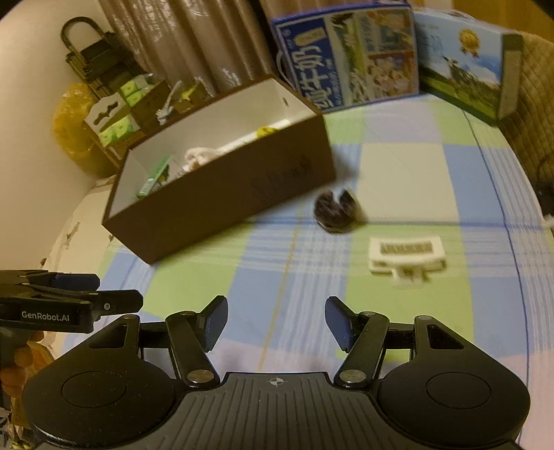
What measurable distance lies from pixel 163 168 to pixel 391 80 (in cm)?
51.1

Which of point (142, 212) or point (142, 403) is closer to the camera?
point (142, 403)

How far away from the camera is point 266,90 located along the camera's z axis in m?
0.474

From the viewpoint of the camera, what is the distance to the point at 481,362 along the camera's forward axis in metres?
0.050

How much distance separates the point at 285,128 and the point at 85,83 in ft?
5.939

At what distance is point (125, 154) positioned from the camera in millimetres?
457

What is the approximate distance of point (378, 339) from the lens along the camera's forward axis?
7.4 centimetres

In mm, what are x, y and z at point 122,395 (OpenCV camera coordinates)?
(-35, 36, 43)

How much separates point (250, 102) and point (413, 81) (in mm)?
365

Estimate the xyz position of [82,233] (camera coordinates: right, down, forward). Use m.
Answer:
(-1.085, -0.029, 1.156)

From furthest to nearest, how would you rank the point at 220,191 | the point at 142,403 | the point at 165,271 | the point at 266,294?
the point at 165,271
the point at 220,191
the point at 266,294
the point at 142,403

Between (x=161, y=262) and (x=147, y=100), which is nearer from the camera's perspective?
(x=161, y=262)

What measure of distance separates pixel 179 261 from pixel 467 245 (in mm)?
411

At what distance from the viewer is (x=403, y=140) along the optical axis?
0.394 m

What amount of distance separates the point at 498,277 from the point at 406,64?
0.451 m

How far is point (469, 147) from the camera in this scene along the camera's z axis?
0.338 metres

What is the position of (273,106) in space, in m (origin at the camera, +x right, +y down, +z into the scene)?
(-0.007, -0.283, 0.506)

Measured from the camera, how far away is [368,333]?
0.079m

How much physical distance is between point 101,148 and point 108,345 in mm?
1639

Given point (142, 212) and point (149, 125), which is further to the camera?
point (149, 125)

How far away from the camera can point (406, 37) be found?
35.2cm

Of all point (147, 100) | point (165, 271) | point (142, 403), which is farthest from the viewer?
point (147, 100)

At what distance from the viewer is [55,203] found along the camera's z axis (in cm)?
124.8
